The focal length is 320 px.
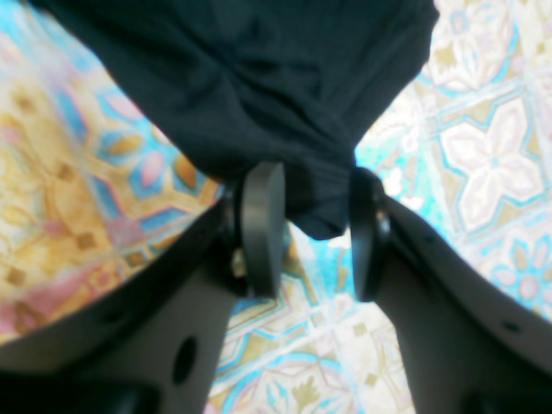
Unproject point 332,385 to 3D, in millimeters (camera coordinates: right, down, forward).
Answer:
(33, 105, 183)

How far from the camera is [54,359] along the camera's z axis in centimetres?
4.9

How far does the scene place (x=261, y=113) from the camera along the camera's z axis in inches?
5.84

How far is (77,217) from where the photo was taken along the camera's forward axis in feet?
0.52

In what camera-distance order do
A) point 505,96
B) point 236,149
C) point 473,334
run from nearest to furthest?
point 473,334 < point 236,149 < point 505,96

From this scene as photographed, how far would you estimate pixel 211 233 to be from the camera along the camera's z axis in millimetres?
87

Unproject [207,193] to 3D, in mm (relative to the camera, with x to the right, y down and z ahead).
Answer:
(-34, -7, 166)

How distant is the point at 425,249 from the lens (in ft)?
0.24

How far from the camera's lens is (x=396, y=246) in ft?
0.26

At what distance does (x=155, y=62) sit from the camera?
155mm

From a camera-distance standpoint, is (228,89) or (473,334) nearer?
(473,334)

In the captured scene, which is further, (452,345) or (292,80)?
(292,80)

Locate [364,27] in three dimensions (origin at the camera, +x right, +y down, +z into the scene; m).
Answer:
(0.049, -0.098, 0.168)

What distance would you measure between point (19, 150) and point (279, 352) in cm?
16.0

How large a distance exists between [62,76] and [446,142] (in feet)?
0.67

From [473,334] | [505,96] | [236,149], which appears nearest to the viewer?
[473,334]

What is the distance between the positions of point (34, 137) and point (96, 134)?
1.00 inches

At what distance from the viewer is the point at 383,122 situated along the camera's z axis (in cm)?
17.7

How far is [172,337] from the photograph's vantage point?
6.8 centimetres

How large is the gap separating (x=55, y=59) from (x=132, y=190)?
0.07m

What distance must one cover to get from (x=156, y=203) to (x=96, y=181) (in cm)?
2.8

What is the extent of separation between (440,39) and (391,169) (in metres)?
0.09

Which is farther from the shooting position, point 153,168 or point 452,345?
point 153,168
